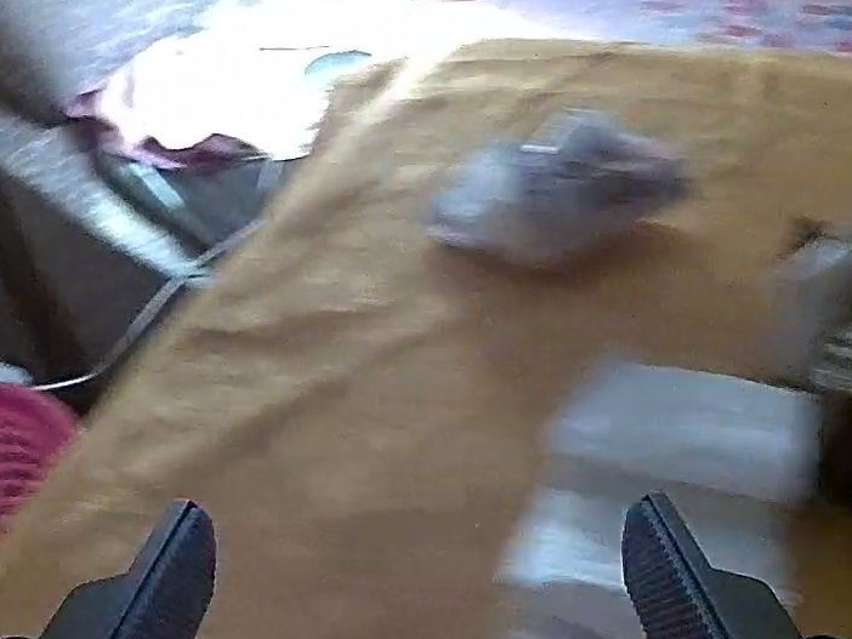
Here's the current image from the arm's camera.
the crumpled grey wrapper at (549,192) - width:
0.044 m.
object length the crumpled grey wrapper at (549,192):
0.088 m.
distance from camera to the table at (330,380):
0.223 m.
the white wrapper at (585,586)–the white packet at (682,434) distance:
0.050 m.
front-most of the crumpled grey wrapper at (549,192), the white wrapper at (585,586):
The white wrapper.
